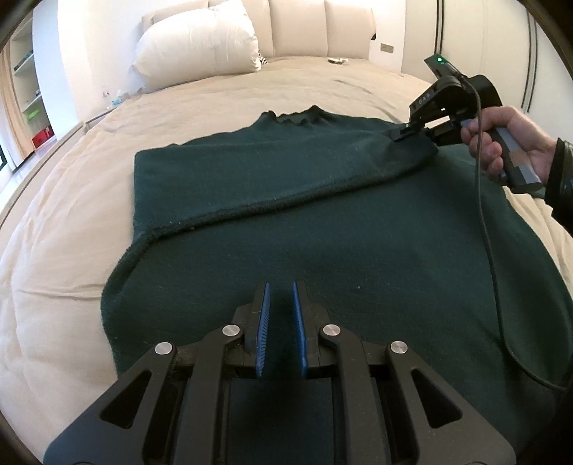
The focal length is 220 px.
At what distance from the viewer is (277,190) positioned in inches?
7.68

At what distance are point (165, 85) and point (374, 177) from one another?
1006 mm

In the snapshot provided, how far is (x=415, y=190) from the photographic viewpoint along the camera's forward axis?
21.0 centimetres

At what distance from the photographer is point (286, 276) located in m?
0.14

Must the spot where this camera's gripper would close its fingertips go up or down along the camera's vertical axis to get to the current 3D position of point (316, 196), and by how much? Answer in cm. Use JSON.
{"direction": "up", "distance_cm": 6.7}

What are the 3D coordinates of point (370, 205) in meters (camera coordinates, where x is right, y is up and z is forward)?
(0.082, 0.025, 0.190)

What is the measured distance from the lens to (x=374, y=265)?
0.494 ft

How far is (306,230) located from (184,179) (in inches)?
5.35

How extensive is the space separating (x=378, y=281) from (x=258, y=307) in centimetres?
9.3

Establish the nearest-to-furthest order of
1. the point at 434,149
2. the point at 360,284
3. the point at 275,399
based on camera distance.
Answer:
the point at 275,399
the point at 360,284
the point at 434,149

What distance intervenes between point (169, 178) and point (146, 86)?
91.8 cm

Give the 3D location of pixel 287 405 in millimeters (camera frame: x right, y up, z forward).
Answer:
(4, -98, 98)

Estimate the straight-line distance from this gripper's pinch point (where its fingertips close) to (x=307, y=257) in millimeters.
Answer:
36

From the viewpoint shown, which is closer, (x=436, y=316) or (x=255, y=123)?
(x=436, y=316)

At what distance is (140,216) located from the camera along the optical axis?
17.7 centimetres

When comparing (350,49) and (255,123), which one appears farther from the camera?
(350,49)

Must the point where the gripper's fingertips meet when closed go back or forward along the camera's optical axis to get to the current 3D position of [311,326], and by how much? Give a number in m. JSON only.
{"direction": "back", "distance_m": 0.049}

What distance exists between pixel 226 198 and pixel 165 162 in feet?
0.36

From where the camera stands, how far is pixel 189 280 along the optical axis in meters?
0.14

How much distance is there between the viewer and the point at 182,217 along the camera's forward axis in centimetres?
17.5

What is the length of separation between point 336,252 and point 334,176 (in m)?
0.09

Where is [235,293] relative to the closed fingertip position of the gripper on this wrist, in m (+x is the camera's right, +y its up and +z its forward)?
(-0.028, -0.003, 0.006)

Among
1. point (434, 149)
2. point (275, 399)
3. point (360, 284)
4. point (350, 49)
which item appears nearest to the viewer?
point (275, 399)

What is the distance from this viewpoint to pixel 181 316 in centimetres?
12.4

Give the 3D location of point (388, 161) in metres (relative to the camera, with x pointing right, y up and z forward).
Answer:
(0.127, 0.084, 0.229)

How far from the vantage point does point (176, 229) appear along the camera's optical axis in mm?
167

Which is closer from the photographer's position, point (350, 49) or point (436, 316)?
point (436, 316)
